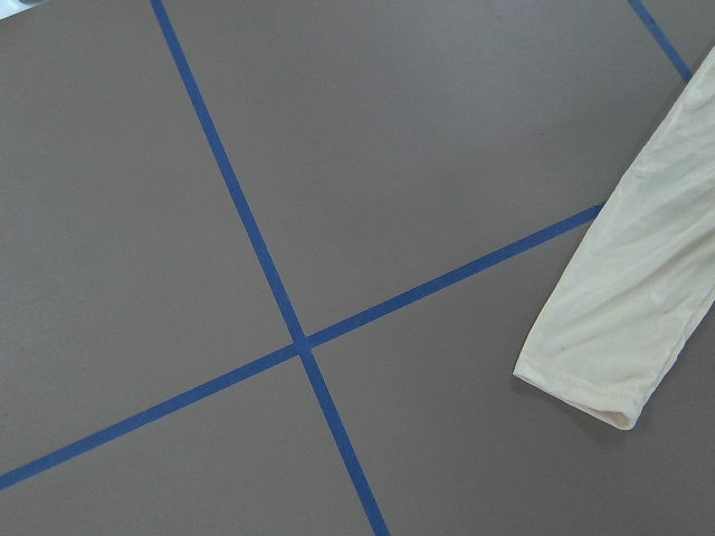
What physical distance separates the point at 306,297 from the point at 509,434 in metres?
0.185

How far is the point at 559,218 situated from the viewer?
1.395 feet

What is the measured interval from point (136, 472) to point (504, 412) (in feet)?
0.904

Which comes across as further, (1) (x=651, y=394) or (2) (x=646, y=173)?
(2) (x=646, y=173)

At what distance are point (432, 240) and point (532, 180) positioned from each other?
99mm

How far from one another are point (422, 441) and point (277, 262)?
0.583 feet

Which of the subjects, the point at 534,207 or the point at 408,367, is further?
the point at 534,207

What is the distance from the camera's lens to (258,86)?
0.460m

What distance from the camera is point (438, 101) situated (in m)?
0.453

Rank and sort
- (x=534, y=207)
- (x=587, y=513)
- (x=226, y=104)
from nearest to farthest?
(x=587, y=513) → (x=534, y=207) → (x=226, y=104)

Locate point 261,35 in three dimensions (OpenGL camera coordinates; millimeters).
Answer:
(-87, 215, -473)

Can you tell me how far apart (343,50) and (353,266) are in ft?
0.659

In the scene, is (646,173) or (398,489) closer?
(398,489)

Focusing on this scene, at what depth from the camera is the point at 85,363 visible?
402mm

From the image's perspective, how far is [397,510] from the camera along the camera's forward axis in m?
0.373

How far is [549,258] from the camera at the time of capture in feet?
1.368

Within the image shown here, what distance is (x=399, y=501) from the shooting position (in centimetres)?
37.4

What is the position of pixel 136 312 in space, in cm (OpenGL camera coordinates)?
(-17.5, -3.3, -41.1)

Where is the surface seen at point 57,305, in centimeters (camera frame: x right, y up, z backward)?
(-24.0, -2.7, -41.4)

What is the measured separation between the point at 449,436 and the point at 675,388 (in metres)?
0.175

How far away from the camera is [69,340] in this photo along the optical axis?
40.7 cm

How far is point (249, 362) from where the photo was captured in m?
0.401

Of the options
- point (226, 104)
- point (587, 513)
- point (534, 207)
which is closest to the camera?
point (587, 513)
